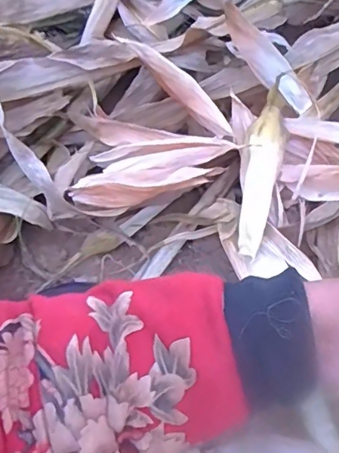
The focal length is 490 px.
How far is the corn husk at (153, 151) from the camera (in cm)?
69.1
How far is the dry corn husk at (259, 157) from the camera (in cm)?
70.0
